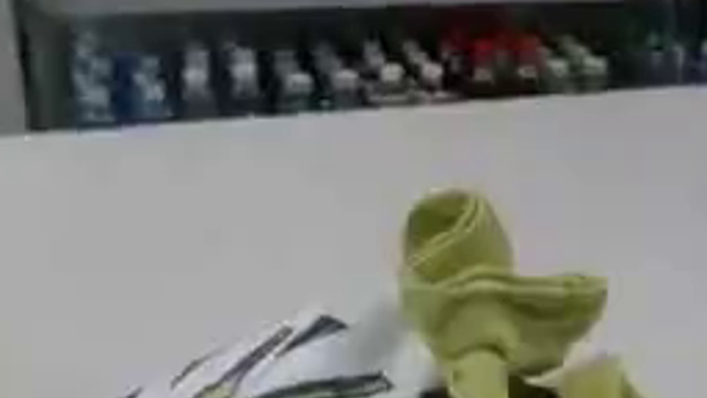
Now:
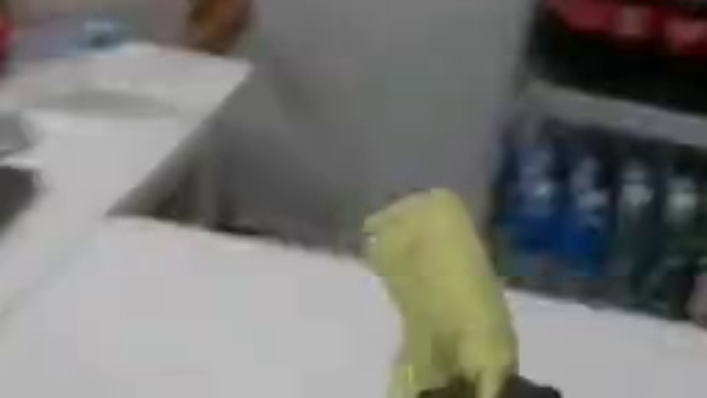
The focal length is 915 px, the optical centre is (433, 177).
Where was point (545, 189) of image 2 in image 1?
[102, 94]
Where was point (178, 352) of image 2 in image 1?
out of view
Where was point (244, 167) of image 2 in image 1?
out of view
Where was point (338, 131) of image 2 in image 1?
out of view
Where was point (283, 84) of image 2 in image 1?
out of view
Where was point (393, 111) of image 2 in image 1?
out of view
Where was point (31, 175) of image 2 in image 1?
out of view
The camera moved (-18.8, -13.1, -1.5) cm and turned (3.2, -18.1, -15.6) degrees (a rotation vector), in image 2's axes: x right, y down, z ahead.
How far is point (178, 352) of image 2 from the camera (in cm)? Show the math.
Same point in image 1: out of view, so can't triangulate
Depth by eye ≈ 51.7 cm
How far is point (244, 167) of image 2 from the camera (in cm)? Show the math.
Same point in image 1: out of view, so can't triangulate
Depth by eye ≈ 207.4 cm
